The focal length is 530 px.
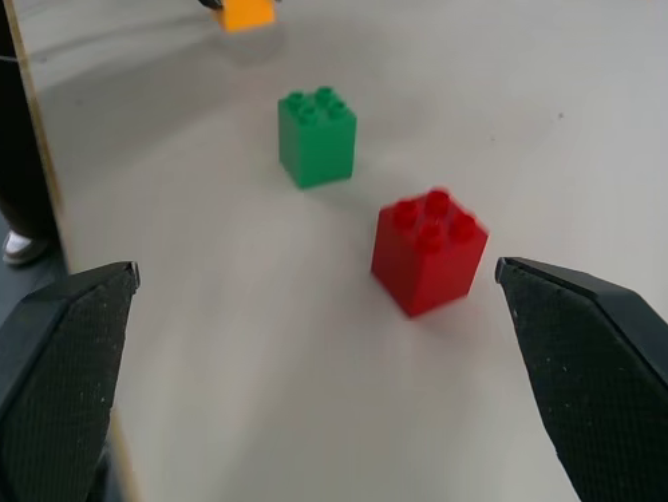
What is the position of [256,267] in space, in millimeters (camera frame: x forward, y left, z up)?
(234, 35, -7)

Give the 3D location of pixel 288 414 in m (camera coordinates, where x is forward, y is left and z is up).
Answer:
(0.186, 0.016, -0.057)

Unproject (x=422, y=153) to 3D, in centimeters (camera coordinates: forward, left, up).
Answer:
(30.2, -4.9, 5.6)

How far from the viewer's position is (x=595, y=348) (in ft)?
0.253

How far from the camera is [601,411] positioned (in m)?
0.075

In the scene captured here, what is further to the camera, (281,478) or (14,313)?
(281,478)

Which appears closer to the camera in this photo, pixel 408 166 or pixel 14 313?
pixel 14 313

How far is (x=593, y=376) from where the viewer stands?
77 millimetres

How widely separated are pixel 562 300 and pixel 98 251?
20.9 centimetres

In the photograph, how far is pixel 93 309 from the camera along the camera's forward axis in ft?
0.262

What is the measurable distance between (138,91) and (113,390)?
296 millimetres

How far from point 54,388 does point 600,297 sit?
76mm

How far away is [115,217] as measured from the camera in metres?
0.253

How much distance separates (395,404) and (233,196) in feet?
0.444

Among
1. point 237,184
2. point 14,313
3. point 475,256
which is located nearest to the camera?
point 14,313

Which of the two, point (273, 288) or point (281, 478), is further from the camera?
point (273, 288)

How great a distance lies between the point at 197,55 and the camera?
0.376 m

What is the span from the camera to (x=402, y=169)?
0.955 feet

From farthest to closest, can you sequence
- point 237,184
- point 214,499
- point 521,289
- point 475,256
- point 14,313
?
point 237,184 → point 475,256 → point 214,499 → point 521,289 → point 14,313

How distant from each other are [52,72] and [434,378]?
328 mm

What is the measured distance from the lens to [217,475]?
0.169 m

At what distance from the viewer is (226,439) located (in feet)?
0.584

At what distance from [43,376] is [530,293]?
0.258 ft
